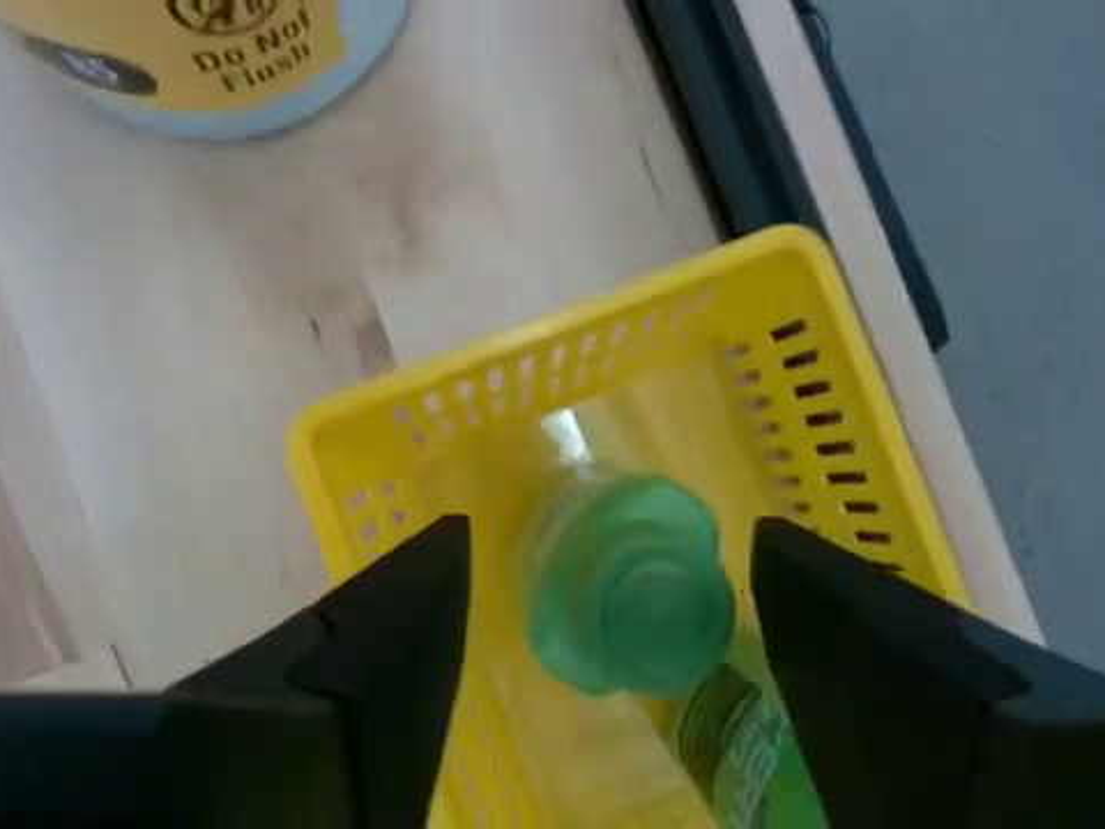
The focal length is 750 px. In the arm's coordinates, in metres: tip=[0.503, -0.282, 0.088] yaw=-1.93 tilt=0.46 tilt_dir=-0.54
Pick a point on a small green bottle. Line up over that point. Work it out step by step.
Small green bottle: at (629, 599)
Going straight down, the gripper lands at: (612, 544)
Offset right in the image ≈ 0.001 m
Offset up in the image ≈ -0.007 m
Image right, in the arm's axes = (cos(yaw), sin(yaw)) = (cos(-1.93), sin(-1.93)) = (-0.352, -0.936)
Image up, in the arm's axes = (-sin(yaw), cos(yaw)) = (0.936, -0.352)
Move = offset right × image right + offset up × image up = 0.001 × (-0.352, -0.936) + (-0.007) × (0.936, -0.352) = (-0.007, 0.002) m
New position = tip + move = (0.503, -0.282) + (-0.007, 0.002) = (0.496, -0.280) m
Length of the move = √((-0.007)² + 0.002²) = 0.007 m
Lined up to begin with (within 0.02 m)? 0.007 < 0.02, so yes
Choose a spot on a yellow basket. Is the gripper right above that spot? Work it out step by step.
Yellow basket: at (703, 378)
Going straight down, the gripper lands at: (612, 544)
Offset right in the image ≈ 0.040 m
Offset up in the image ≈ 0.038 m
Image right, in the arm's axes = (cos(yaw), sin(yaw)) = (cos(-1.93), sin(-1.93)) = (-0.352, -0.936)
Image up, in the arm's axes = (-sin(yaw), cos(yaw)) = (0.936, -0.352)
Move = offset right × image right + offset up × image up = 0.040 × (-0.352, -0.936) + 0.038 × (0.936, -0.352) = (0.021, -0.051) m
New position = tip + move = (0.503, -0.282) + (0.021, -0.051) = (0.524, -0.333) m
Length of the move = √(0.021² + (-0.051)²) = 0.055 m
Lined up (within 0.02 m)? 0.055 ≥ 0.02, so no
